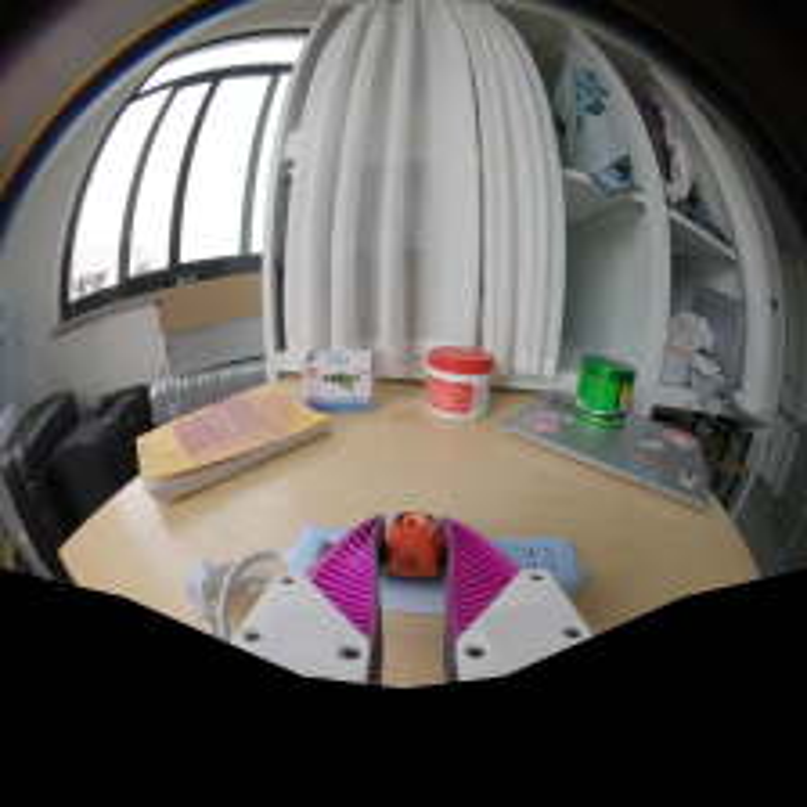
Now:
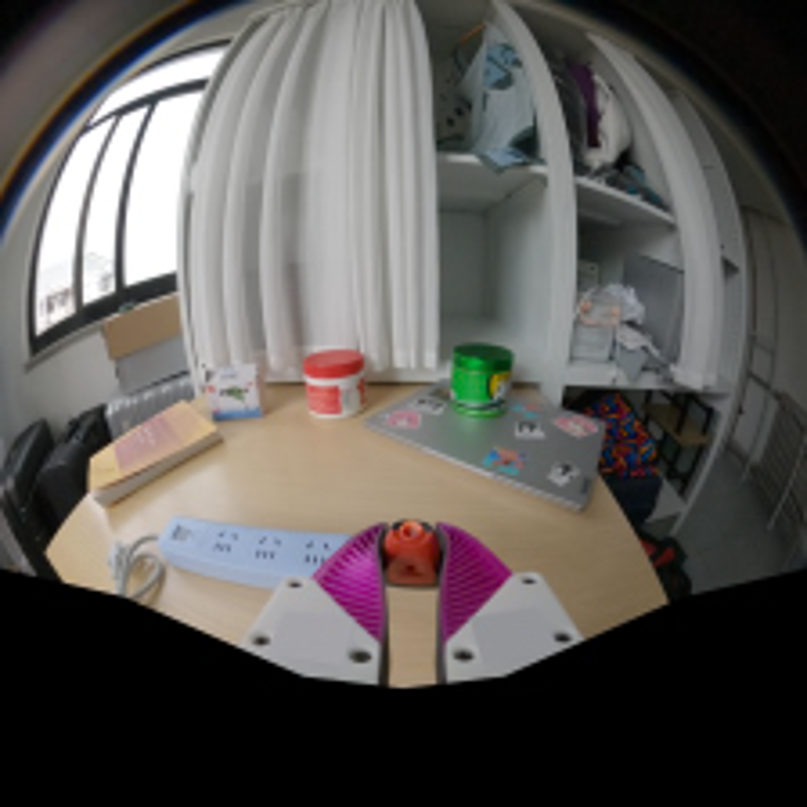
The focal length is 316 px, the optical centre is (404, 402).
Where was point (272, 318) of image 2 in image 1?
[387, 305]
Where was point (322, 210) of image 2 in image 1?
[446, 201]
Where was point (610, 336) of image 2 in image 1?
[687, 362]
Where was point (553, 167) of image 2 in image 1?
[649, 196]
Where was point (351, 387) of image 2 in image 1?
[483, 386]
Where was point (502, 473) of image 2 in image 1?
[647, 477]
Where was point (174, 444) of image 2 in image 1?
[269, 432]
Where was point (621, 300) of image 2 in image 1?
[697, 328]
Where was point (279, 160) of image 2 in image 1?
[401, 141]
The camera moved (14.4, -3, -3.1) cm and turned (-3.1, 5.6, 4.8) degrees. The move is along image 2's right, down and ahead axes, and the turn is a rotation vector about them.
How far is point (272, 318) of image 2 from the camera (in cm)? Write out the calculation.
In image 1: (387, 305)
Lens distortion: too large to triangulate
Depth by eye ~ 50.3 cm
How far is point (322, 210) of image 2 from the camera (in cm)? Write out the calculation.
In image 1: (446, 201)
Lens distortion: too large to triangulate
Depth by eye ~ 47.4 cm
